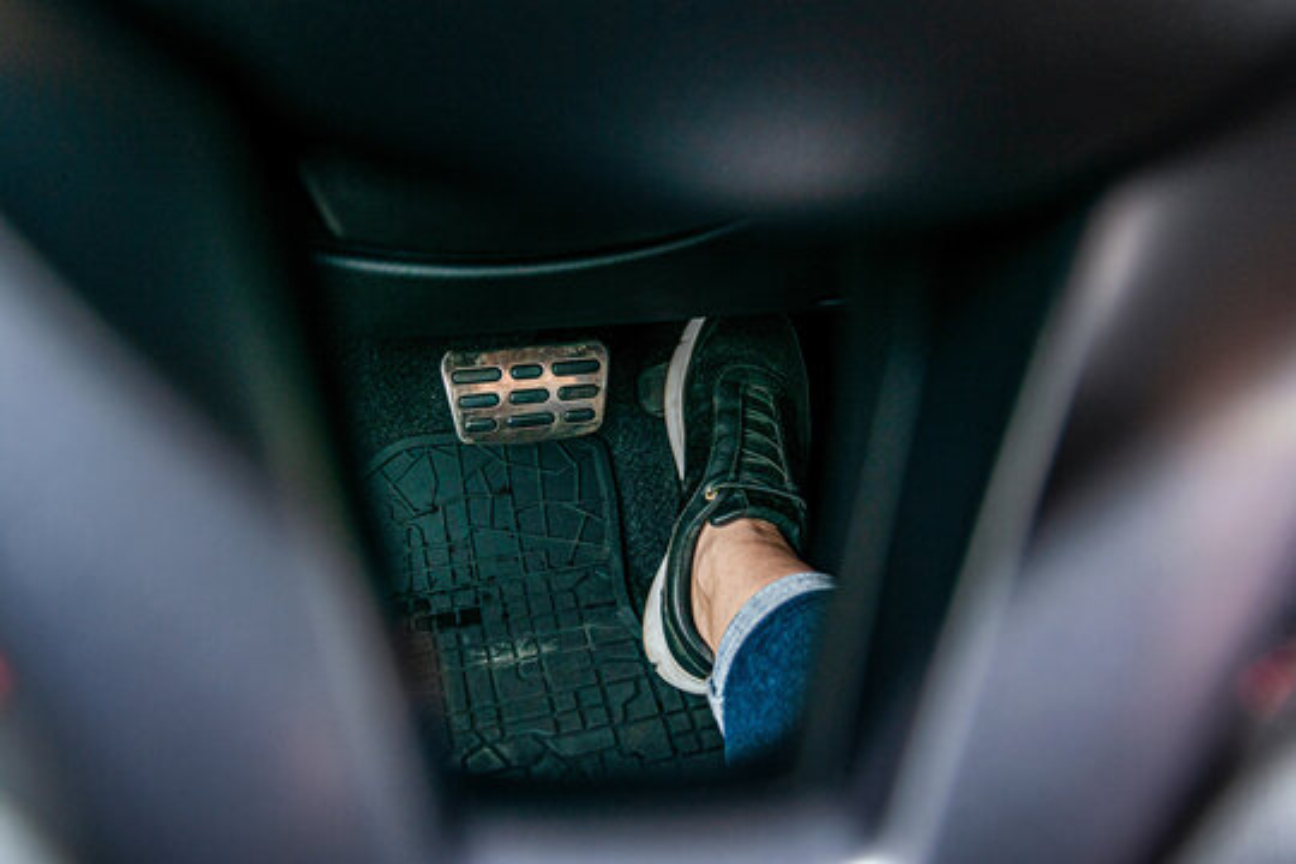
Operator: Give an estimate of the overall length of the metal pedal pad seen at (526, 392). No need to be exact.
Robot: 12 cm.
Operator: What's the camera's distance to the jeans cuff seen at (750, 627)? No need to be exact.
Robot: 82 cm.
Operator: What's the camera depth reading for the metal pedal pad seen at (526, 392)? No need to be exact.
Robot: 112 cm.
